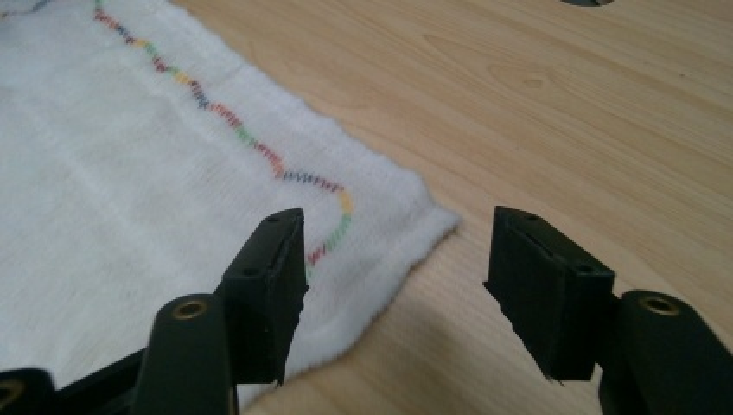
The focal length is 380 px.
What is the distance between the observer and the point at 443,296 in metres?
0.135

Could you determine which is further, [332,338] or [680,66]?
[680,66]

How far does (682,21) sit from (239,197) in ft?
0.845

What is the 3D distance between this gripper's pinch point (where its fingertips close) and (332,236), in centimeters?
3.9

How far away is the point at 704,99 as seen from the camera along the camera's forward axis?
0.182 meters

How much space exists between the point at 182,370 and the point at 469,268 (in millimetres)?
109

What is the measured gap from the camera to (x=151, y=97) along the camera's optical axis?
0.172 meters

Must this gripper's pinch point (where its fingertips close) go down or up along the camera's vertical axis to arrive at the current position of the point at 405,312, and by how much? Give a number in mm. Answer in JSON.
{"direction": "down", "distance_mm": 30}

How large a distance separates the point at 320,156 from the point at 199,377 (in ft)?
0.392

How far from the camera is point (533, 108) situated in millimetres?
178

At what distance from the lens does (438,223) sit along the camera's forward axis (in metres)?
0.148

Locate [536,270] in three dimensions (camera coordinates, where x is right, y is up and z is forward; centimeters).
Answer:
(3.4, -1.3, 7.5)

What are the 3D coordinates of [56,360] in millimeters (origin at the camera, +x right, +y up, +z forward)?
(-99, -49, 119)

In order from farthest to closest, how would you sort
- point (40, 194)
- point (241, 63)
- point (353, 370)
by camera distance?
1. point (241, 63)
2. point (40, 194)
3. point (353, 370)

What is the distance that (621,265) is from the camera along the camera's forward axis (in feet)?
0.462

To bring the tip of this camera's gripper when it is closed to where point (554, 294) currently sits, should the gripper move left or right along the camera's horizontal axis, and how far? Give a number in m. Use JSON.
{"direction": "right", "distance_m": 0.026}

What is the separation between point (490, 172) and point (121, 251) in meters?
0.147

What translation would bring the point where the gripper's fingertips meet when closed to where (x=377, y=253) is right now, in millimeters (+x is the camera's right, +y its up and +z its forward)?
(-4, -11, 30)

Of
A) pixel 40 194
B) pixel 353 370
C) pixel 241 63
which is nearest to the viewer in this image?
pixel 353 370

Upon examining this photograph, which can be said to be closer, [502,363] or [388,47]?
[502,363]

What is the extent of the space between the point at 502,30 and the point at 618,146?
0.290ft

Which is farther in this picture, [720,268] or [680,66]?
[680,66]

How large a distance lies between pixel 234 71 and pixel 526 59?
0.148 metres

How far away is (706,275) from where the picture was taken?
0.139 metres

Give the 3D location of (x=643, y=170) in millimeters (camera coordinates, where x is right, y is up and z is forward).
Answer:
(121, 16, 162)

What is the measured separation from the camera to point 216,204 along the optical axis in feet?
0.482

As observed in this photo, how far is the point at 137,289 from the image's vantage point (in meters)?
0.130
